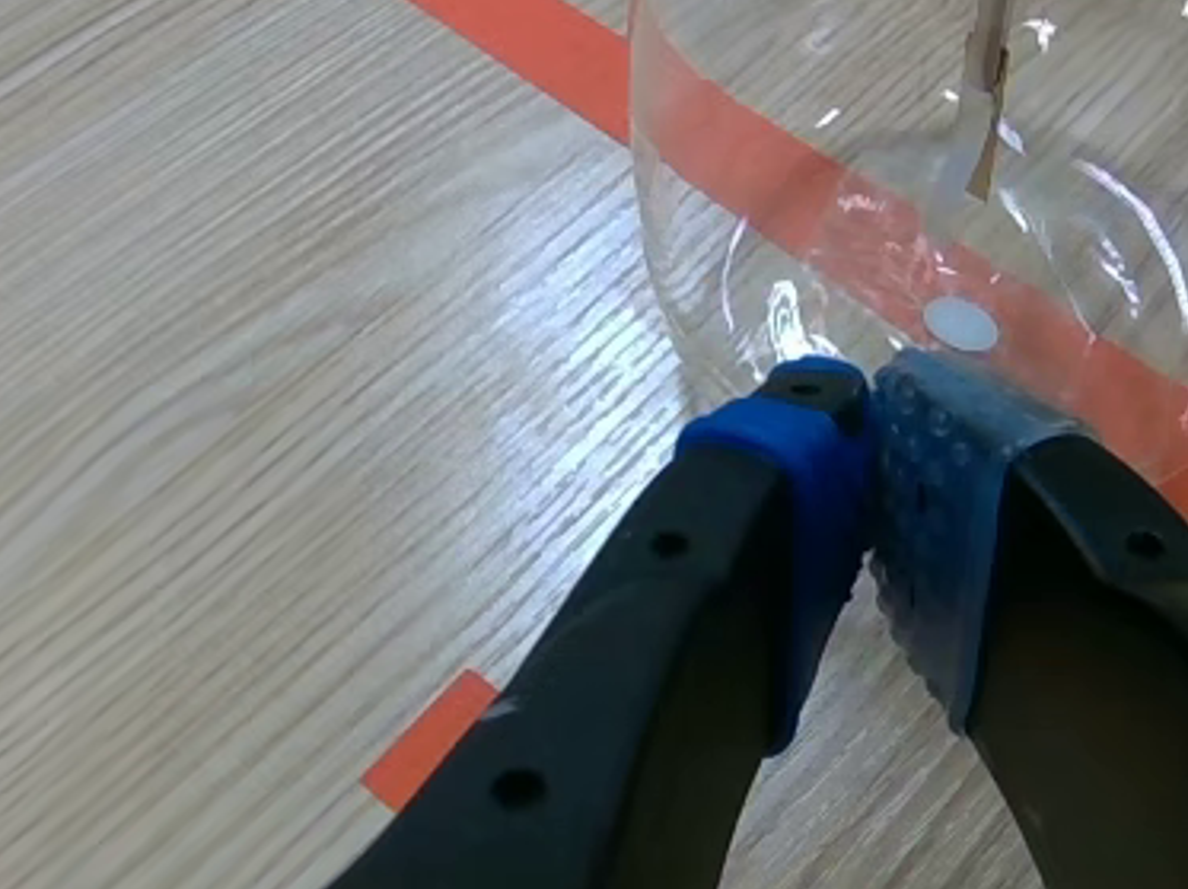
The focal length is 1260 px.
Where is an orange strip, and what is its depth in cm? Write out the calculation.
Position in the image: (396, 766)
Opposite edges: (378, 799), (483, 679)
Size in the image = √((483 - 378)² + (799 - 679)²) = 159 px
Real size ≈ 2.0 cm
Distance from the camera = focal length × real size / size in the image = 1260 × 2.0 / 159 = 15.8 cm
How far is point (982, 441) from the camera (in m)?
0.12
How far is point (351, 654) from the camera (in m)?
0.17
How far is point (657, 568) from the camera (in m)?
0.10
